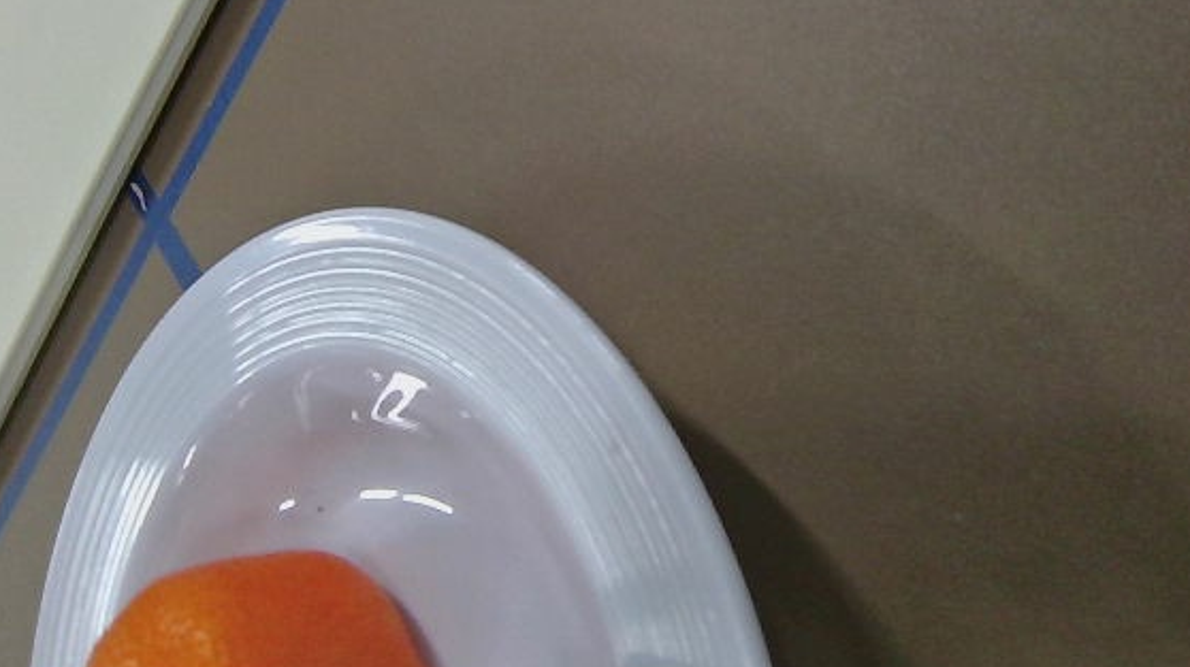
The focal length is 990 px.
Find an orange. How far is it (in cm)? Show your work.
Pixel: (286, 638)
Edge pixels: (101, 638), (410, 638)
Size in the image = 410 − 101 = 309 px
Physical size ≈ 5.6 cm
Depth = focal length × physical size ÷ size in the image = 990 × 5.6 ÷ 309 = 17.9 cm
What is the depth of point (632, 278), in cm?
20.6
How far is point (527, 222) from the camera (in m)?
0.23
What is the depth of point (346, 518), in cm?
21.0
